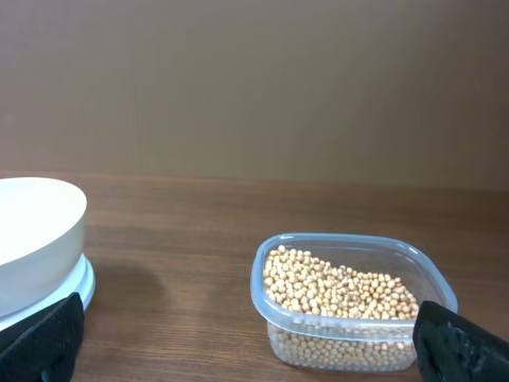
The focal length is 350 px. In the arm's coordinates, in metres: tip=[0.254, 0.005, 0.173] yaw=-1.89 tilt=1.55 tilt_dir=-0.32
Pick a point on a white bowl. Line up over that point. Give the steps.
White bowl: pixel (0, 227)
Where the gripper would land: below the picture
Gap right in the picture ~ -0.262 m
Gap up in the picture ~ 0.240 m
Picture right, in the arm's axes = (cos(yaw), sin(yaw)) = (cos(-1.89), sin(-1.89)) = (-0.314, -0.949)
Picture up, in the arm's axes = (-sin(yaw), cos(yaw)) = (0.949, -0.314)
Move = gap right * picture right + gap up * picture up = -0.262 * (-0.314, -0.949) + 0.240 * (0.949, -0.314) = (0.310, 0.173) m
New position = tip + move = (0.254, 0.005) + (0.310, 0.173) = (0.564, 0.178) m
Length of the move = sqrt(0.310**2 + 0.173**2) = 0.355 m
Already lined up (within 0.02 m)? 0.355 >= 0.02, so no
